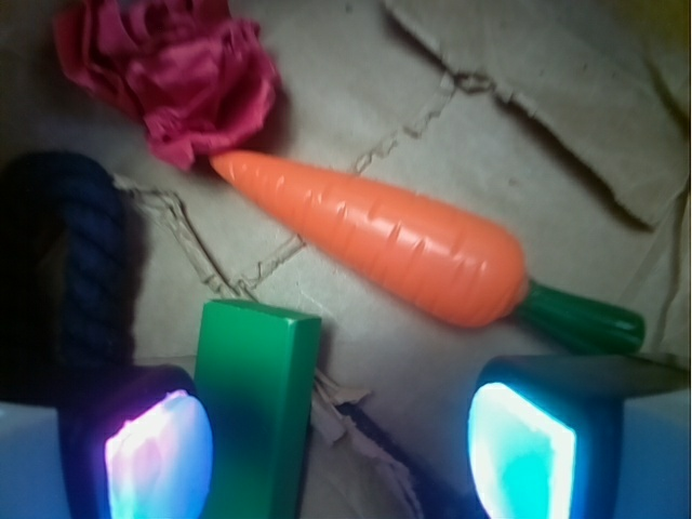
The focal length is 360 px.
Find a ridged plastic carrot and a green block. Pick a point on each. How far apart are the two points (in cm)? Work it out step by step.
Ridged plastic carrot: at (448, 260), depth ≈ 8.6 cm
Green block: at (257, 348), depth ≈ 8.7 cm
Gap across the image ≈ 5.1 cm
Depth gap = 8.7 - 8.6 = 0.1 cm
Distance = √(gap across the image² + depth gap²) = √(5.1² + 0.1²) = 5.1 cm
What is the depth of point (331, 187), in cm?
9.6
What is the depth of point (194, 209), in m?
0.120
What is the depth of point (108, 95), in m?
0.098
